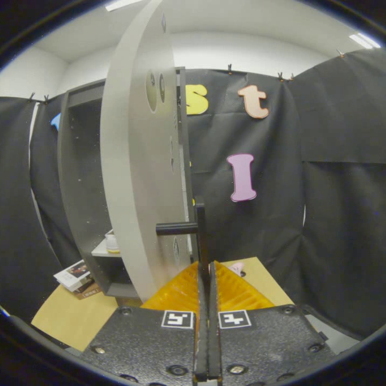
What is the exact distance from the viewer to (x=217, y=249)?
1051mm

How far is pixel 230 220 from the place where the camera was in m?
1.011

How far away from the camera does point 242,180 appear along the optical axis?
96.4 centimetres

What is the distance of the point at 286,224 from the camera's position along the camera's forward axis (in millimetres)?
988

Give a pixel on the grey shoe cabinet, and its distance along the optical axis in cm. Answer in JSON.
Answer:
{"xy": [83, 176], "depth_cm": 53.2}

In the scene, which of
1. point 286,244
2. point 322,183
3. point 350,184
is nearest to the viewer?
point 350,184

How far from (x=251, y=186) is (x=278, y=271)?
78.3 cm

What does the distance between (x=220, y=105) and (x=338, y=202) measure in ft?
3.046

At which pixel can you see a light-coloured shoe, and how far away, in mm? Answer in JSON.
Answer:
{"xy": [112, 242], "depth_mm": 482}

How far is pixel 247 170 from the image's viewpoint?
95.4 centimetres

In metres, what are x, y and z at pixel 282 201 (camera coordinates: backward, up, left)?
(-0.970, -0.062, -0.552)

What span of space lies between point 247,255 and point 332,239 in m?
0.587

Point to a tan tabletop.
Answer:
(70, 316)

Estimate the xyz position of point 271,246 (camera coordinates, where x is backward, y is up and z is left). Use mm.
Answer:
(-1028, -419, -522)

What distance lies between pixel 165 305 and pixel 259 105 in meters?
1.150

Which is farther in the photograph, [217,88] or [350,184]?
[217,88]

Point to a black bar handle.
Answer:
[198,228]

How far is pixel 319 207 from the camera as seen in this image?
82.5cm

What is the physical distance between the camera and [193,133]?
0.930 meters

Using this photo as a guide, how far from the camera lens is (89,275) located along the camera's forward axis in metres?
0.627

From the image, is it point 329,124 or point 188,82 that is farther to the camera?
point 188,82
